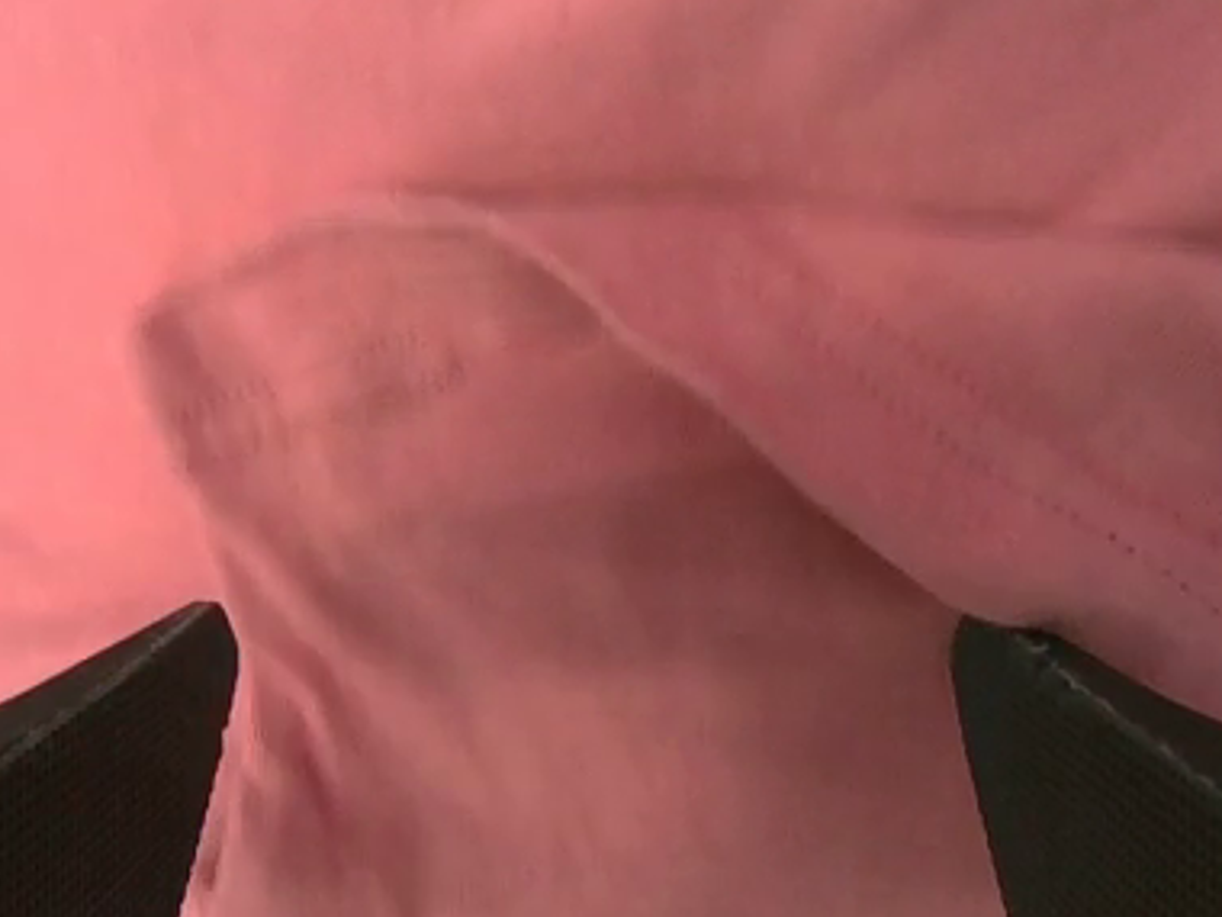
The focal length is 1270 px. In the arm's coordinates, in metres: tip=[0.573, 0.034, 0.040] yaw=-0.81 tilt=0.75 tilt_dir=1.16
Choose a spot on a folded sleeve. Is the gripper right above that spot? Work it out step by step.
Folded sleeve: pixel (635, 616)
Spot straight below the gripper: (645, 583)
Offset right in the picture ≈ -0.002 m
Offset up in the picture ≈ -0.005 m
Picture right, in the arm's axes = (cos(yaw), sin(yaw)) = (cos(-0.81), sin(-0.81)) = (0.689, -0.724)
Picture up, in the arm's axes = (-sin(yaw), cos(yaw)) = (0.724, 0.689)
Move = offset right × picture right + offset up × picture up = -0.002 × (0.689, -0.724) + (-0.005) × (0.724, 0.689) = (-0.005, -0.002) m
New position = tip + move = (0.573, 0.034) + (-0.005, -0.002) = (0.568, 0.032) m
Distance to move = √((-0.005)² + (-0.002)²) = 0.005 m
Lined up (within 0.02 m)? 0.005 < 0.02, so yes
